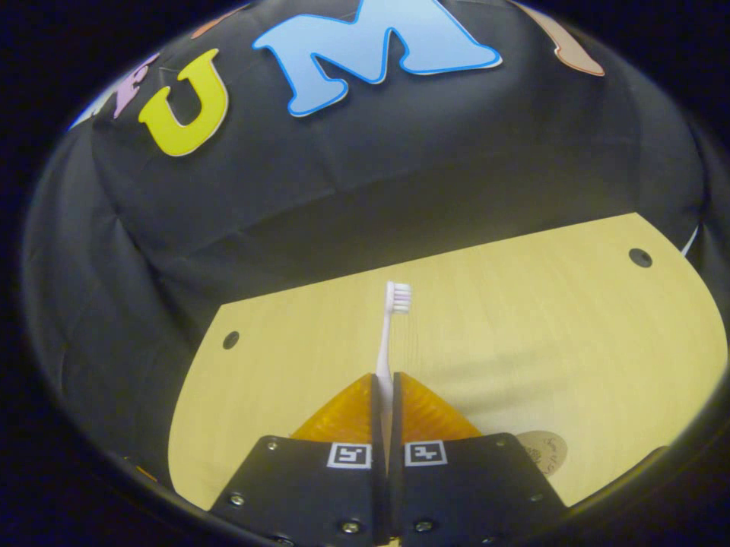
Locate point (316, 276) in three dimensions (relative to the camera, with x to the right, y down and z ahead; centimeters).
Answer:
(-11.2, 0.7, 55.9)

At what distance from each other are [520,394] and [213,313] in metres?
0.94

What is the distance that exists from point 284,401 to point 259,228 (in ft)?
1.25

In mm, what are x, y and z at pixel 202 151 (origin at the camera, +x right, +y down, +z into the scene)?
(-339, -282, 359)

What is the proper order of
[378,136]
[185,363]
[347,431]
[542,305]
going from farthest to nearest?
[185,363], [378,136], [542,305], [347,431]

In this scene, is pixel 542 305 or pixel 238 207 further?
pixel 238 207

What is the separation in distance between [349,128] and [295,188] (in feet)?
0.51

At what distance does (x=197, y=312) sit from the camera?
0.80m

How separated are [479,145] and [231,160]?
1.429 ft

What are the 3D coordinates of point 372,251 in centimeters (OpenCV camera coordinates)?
(1.4, -5.0, 47.9)

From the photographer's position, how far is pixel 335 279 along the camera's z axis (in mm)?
524

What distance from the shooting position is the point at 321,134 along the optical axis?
32.6cm

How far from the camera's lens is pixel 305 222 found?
454 millimetres

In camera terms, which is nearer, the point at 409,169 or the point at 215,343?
the point at 409,169

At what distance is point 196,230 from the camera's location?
50.4 centimetres

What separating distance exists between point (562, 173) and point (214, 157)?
64.8 cm

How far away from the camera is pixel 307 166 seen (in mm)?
371

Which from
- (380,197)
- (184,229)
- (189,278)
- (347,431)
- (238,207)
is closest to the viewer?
(347,431)

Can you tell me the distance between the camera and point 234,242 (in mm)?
518

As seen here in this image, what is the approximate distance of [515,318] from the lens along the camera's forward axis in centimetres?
28.9

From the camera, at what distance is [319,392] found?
31.6 cm

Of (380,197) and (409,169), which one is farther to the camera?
(380,197)

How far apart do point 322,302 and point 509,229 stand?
1.306ft
